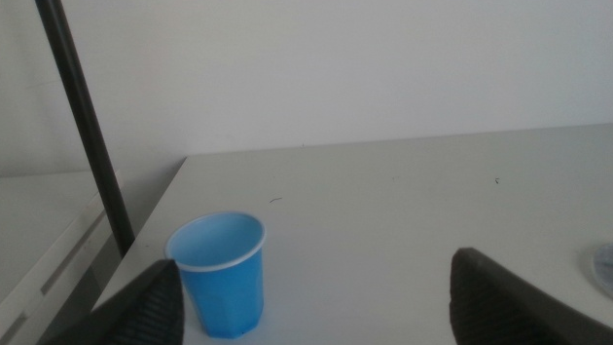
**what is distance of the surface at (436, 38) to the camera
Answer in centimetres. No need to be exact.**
59 centimetres

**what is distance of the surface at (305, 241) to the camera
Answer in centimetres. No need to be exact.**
45 centimetres

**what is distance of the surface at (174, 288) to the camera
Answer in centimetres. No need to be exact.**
11 centimetres

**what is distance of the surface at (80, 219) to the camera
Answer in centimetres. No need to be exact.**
54 centimetres

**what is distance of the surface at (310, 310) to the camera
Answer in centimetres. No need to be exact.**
36 centimetres

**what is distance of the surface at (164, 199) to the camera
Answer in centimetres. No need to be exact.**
56 centimetres

